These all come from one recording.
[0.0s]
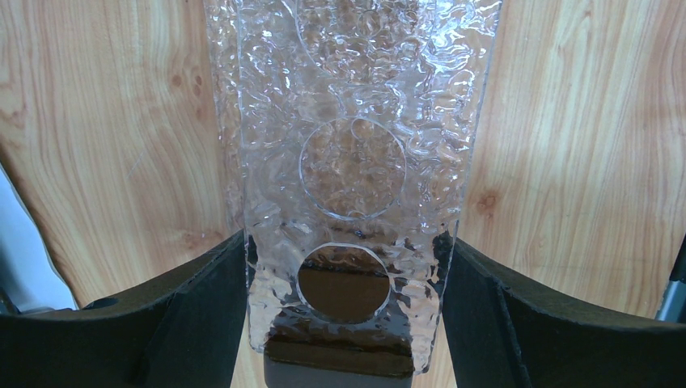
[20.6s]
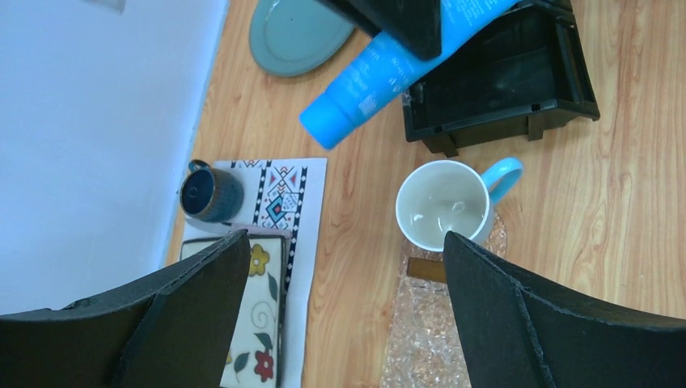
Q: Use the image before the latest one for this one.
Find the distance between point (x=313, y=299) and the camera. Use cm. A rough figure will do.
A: about 12 centimeters
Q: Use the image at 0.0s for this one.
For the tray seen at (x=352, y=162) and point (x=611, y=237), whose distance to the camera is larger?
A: point (x=611, y=237)
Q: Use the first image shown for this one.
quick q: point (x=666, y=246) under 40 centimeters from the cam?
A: yes
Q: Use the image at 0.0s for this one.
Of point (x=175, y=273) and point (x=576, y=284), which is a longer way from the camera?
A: point (x=576, y=284)
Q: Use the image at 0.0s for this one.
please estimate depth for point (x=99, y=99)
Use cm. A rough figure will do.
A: about 18 centimeters
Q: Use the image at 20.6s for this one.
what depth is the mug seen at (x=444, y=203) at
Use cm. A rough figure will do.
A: about 38 centimeters
